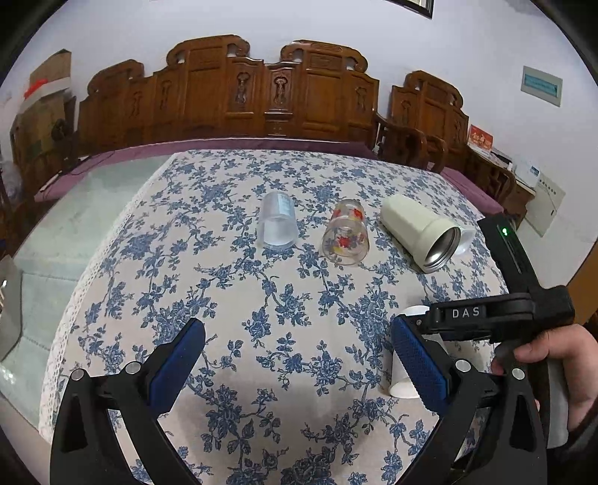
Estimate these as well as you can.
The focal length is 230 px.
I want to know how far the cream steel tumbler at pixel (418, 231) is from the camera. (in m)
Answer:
The camera is 0.309m from the cream steel tumbler at pixel (418, 231).
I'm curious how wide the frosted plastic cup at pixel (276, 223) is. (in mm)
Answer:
Close to 52mm.
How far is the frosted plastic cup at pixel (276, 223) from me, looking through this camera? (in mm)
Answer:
It's about 328mm away.
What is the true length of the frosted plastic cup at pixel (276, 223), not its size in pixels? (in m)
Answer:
close to 0.092m
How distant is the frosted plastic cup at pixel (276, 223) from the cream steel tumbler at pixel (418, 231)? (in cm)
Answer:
About 21.1cm.
